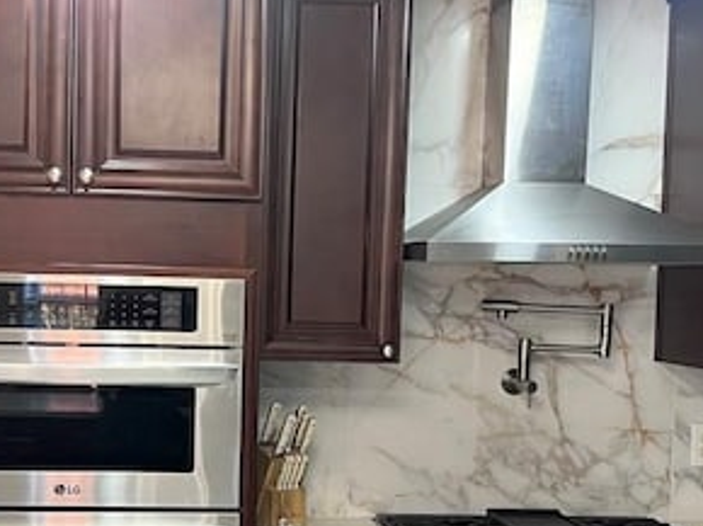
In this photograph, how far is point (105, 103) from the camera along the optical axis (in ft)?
8.17

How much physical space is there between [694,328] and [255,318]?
49.8 inches

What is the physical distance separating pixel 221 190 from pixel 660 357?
145 cm

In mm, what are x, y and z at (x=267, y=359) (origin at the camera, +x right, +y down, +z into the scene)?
(-209, 242, 2842)

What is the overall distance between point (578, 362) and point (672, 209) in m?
0.49

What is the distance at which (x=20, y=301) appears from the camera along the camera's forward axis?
7.88ft

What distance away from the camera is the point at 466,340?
10.7 feet

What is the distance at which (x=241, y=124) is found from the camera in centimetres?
254

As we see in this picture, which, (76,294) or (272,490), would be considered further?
(272,490)

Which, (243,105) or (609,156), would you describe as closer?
(243,105)

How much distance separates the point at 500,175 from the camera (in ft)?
10.1

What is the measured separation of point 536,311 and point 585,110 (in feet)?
1.85

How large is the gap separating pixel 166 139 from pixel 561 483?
155 centimetres

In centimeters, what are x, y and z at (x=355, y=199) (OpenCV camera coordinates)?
(0, -15, 288)

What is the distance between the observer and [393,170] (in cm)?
289

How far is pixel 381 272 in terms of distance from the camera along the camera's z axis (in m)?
2.89

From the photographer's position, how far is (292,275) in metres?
2.85

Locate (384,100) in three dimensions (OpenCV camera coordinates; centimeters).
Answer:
(7, -40, 290)

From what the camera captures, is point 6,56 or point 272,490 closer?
point 6,56

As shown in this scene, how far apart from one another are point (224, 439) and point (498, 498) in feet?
3.52

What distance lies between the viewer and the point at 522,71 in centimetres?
309
